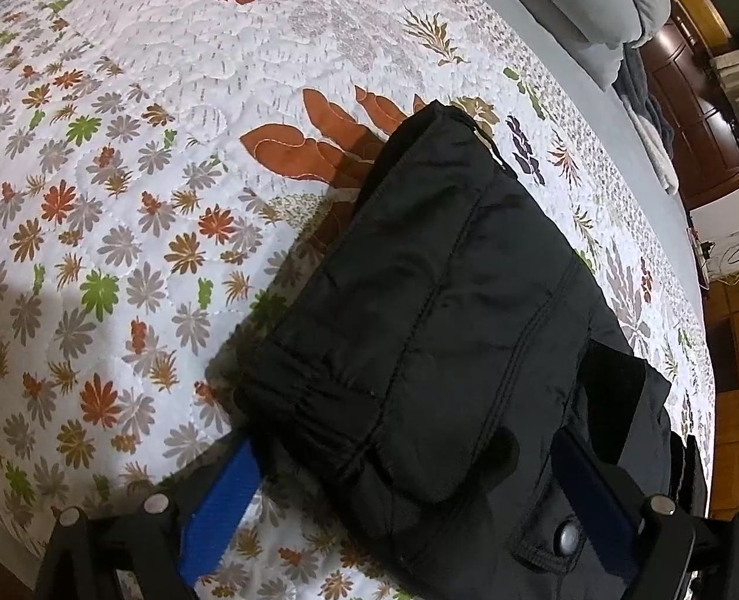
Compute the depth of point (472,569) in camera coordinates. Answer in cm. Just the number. 9.0
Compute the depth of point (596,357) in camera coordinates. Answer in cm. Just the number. 15.3
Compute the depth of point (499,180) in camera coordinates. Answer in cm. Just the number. 13.8
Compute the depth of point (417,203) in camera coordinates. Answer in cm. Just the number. 11.8
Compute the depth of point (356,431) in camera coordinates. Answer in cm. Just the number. 8.2
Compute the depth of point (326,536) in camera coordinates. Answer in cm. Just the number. 10.3
